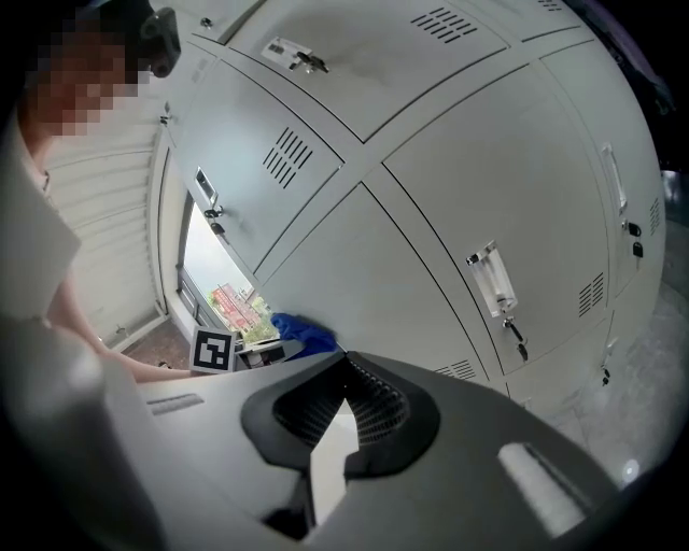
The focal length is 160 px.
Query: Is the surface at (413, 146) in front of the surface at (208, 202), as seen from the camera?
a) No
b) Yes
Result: b)
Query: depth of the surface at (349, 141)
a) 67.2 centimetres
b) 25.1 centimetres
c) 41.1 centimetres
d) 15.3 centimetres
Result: d)
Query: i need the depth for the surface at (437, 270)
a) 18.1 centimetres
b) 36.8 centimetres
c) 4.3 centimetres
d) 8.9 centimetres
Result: a)
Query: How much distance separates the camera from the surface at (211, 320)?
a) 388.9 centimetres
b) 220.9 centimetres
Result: b)
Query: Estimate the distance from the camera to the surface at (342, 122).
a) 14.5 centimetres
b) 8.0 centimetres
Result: a)
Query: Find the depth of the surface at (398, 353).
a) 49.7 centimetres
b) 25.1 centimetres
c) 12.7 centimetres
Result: b)
